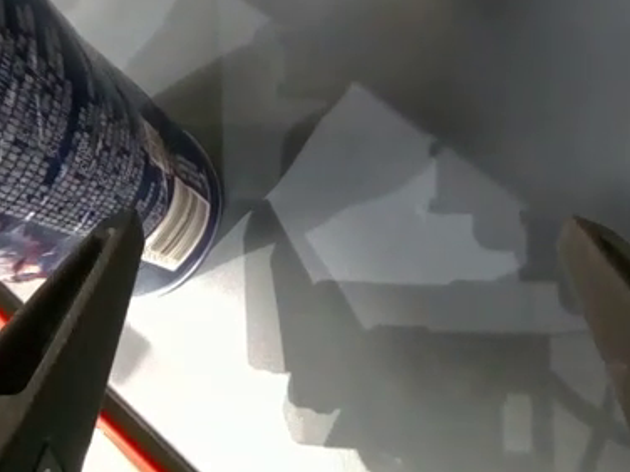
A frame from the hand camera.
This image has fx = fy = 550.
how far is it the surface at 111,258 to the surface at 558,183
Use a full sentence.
In the real scene, the surface at 111,258 and the surface at 558,183 are separated by 16.5 cm, point to point.

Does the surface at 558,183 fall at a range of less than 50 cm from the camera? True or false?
True.

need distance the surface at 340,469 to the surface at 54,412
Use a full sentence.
In the real scene, the surface at 340,469 and the surface at 54,412 are separated by 13.3 cm, point to point.

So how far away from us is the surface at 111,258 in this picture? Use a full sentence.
The camera is separated from the surface at 111,258 by 10.7 cm.

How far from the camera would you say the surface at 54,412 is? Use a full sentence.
The surface at 54,412 is at a depth of 8.1 cm.

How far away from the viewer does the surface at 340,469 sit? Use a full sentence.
The camera is separated from the surface at 340,469 by 19.1 cm.

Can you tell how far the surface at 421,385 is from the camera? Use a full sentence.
The surface at 421,385 has a depth from the camera of 19.4 cm.

